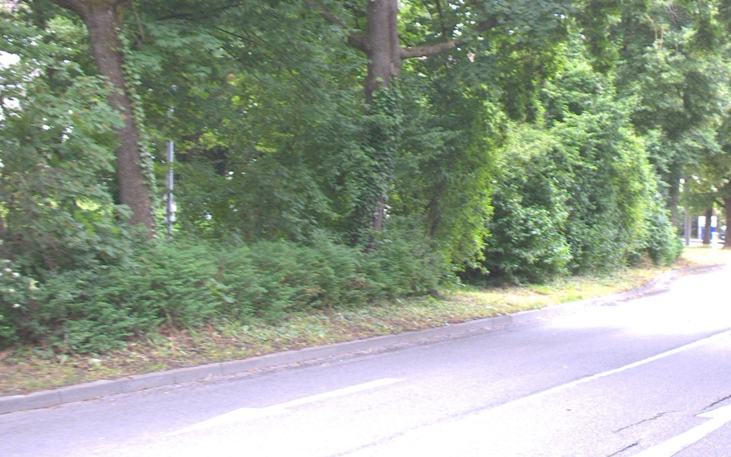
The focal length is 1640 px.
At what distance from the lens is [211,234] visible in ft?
70.4

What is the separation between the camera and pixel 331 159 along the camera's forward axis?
81.3 feet

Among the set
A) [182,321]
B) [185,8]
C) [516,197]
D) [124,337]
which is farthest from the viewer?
[516,197]

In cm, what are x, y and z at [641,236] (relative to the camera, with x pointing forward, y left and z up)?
(4111, -694, -21)

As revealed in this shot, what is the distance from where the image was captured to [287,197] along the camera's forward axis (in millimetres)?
22367

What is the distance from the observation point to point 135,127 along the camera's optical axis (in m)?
17.8

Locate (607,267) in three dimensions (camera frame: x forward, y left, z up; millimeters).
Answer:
(39338, -5803, -936)

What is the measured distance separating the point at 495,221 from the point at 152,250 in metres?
12.1

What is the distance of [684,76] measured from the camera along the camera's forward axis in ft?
120

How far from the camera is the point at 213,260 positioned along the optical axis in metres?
18.1

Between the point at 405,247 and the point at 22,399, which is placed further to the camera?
the point at 405,247

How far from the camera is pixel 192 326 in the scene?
17587 mm

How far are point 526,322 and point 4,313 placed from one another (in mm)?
12373

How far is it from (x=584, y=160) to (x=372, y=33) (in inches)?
389

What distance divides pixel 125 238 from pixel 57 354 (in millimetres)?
1763

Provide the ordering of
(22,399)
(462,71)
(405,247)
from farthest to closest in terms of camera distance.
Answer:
(462,71), (405,247), (22,399)

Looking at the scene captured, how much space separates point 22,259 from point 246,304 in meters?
4.41

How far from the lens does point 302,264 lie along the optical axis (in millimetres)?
20629

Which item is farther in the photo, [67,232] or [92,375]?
[67,232]

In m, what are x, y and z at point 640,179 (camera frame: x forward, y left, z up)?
(41.61, -6.98, 1.25)

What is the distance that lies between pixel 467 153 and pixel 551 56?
2.64 meters

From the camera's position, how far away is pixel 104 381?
47.7 ft

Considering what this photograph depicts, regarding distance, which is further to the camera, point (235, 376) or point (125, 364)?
point (235, 376)
